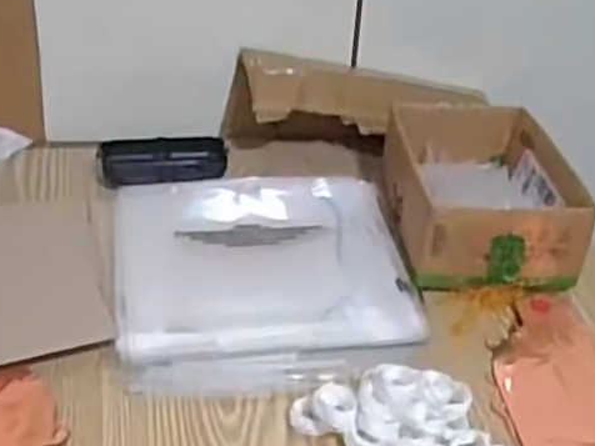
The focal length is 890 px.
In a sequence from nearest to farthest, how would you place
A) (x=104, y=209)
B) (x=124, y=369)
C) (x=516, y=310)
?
(x=124, y=369), (x=516, y=310), (x=104, y=209)

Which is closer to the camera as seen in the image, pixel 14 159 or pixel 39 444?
pixel 39 444

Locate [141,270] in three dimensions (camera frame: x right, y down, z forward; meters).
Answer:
(-0.115, 0.035, 0.658)

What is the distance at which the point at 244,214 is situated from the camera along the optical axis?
726 mm

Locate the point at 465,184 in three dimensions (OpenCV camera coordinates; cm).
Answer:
(14.7, -3.4, 78.3)

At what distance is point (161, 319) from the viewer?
61.1 centimetres

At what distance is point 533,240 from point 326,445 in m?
0.232

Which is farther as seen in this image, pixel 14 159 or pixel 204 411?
pixel 14 159

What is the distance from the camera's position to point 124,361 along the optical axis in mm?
574

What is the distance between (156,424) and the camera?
0.541 metres

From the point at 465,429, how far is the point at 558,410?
0.222 feet

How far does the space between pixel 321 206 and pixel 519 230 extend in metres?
0.163

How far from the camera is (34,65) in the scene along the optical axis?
81.0 centimetres

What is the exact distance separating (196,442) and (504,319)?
25.1cm

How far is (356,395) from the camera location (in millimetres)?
543

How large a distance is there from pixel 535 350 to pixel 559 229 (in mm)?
94

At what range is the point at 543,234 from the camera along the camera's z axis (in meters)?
0.653

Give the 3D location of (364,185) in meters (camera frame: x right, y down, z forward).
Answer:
(0.056, -0.031, 0.752)

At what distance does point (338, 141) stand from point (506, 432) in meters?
0.402

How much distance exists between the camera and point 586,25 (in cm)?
108.2

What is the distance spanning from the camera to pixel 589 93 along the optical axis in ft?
3.619

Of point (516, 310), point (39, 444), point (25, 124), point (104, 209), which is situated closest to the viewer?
point (39, 444)
